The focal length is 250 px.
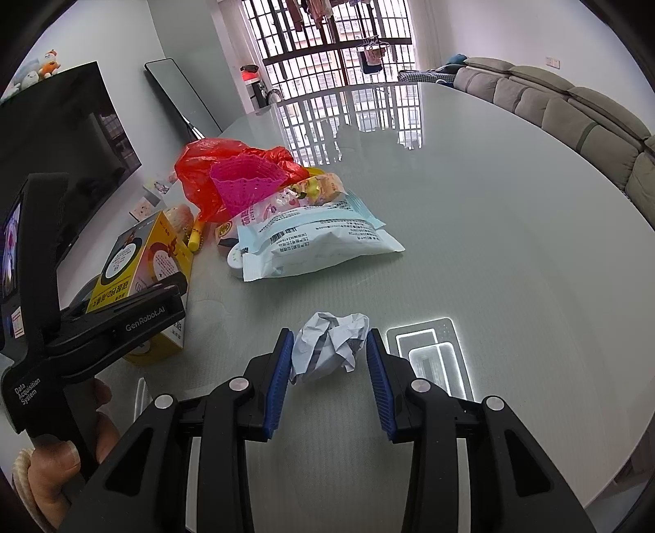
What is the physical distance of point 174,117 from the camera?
4.788ft

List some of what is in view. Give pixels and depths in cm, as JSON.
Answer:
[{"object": "table", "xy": [491, 204], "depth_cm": 19.7}, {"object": "crumpled paper", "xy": [330, 347], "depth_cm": 10.9}]

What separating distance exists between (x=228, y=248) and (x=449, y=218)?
0.21 m

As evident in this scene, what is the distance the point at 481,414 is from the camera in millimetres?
62

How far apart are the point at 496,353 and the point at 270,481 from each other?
5.72 inches

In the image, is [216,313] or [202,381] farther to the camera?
[216,313]

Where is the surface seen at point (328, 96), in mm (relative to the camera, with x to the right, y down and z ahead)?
(1, -626, 697)

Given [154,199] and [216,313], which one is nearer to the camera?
[216,313]

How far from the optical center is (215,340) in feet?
0.55

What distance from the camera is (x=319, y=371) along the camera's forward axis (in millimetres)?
108

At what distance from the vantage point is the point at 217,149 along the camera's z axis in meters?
0.22

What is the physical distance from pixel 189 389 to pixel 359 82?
4.11m

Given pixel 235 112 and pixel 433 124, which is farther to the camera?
pixel 235 112

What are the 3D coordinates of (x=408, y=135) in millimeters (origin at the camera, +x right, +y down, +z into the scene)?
(125, -224, 332)

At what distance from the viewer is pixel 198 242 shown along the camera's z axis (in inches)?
9.28

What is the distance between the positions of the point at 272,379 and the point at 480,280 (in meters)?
0.15

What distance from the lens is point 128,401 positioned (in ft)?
0.47

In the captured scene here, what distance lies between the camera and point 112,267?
149 millimetres
